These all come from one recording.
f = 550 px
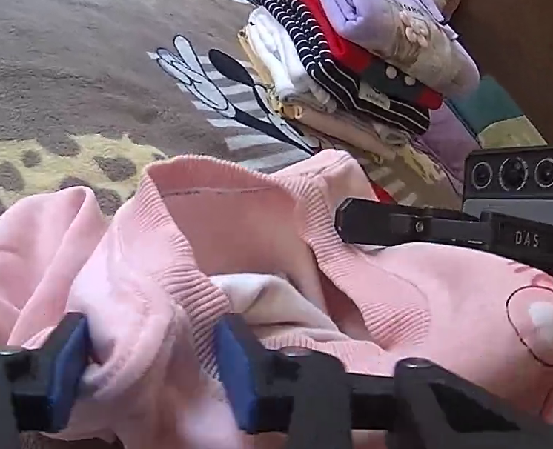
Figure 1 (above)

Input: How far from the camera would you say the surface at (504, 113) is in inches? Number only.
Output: 36.0
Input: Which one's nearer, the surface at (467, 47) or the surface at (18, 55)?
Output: surface at (18, 55)
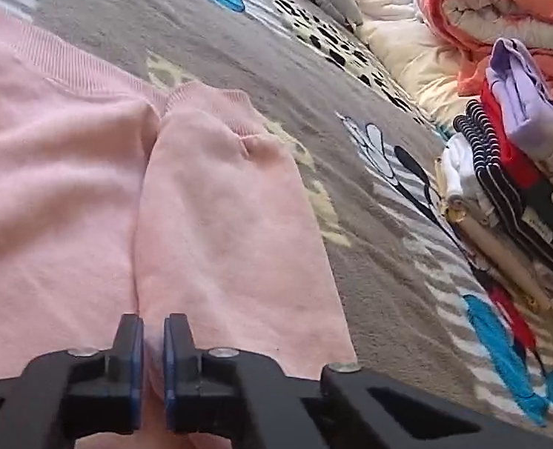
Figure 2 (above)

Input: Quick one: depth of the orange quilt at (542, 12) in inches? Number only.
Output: 34.6
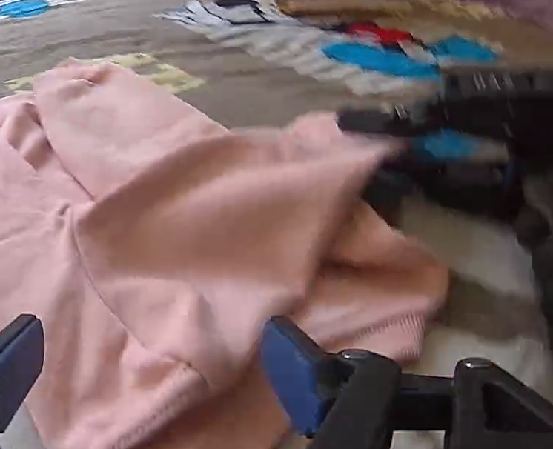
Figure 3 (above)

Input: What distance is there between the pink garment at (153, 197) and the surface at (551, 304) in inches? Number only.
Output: 7.9
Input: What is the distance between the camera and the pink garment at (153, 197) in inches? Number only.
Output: 10.5
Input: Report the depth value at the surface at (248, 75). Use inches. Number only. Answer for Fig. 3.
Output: 18.7
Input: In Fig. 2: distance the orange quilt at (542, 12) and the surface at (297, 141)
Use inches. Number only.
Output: 29.1
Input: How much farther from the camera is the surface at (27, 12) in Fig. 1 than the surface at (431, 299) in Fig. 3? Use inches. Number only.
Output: 7.2
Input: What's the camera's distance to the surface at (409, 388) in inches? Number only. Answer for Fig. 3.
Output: 3.7
